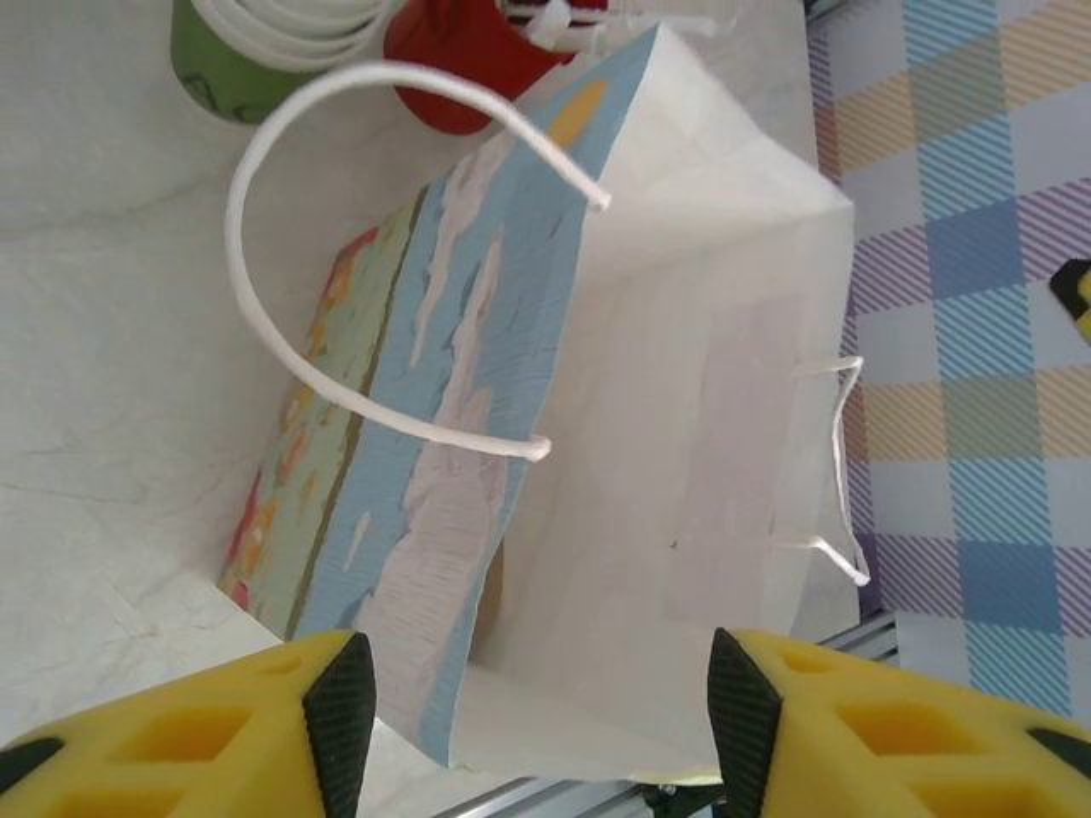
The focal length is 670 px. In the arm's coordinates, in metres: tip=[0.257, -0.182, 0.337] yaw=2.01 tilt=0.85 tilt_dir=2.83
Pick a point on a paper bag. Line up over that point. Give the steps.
Paper bag: at (653, 324)
Spot straight below the gripper: (160, 547)
Offset right in the picture: about 0.176 m
Offset up in the picture: about 0.105 m
Picture right, in the arm's axes = (cos(yaw), sin(yaw)) = (cos(2.01), sin(2.01)) = (-0.425, 0.905)
Picture up, in the arm's axes = (-sin(yaw), cos(yaw)) = (-0.905, -0.425)
Move = offset right * picture right + offset up * picture up = 0.176 * (-0.425, 0.905) + 0.105 * (-0.905, -0.425) = (-0.170, 0.115) m
Target = tip + move = (0.257, -0.182) + (-0.170, 0.115) = (0.087, -0.067) m
Distance to move = sqrt((-0.170)^2 + 0.115^2) = 0.205 m
Lined up already (within 0.02 m)? 0.205 >= 0.02, so no
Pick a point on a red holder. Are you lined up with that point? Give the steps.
Red holder: at (464, 38)
Spot straight below the gripper: (160, 547)
Offset right in the picture: about 0.123 m
Offset up in the picture: about 0.283 m
Picture right, in the arm's axes = (cos(yaw), sin(yaw)) = (cos(2.01), sin(2.01)) = (-0.425, 0.905)
Picture up, in the arm's axes = (-sin(yaw), cos(yaw)) = (-0.905, -0.425)
Move = offset right * picture right + offset up * picture up = 0.123 * (-0.425, 0.905) + 0.283 * (-0.905, -0.425) = (-0.308, -0.009) m
Target = tip + move = (0.257, -0.182) + (-0.308, -0.009) = (-0.051, -0.191) m
Distance to move = sqrt((-0.308)^2 + (-0.009)^2) = 0.308 m
Lined up (within 0.02 m)? 0.308 >= 0.02, so no
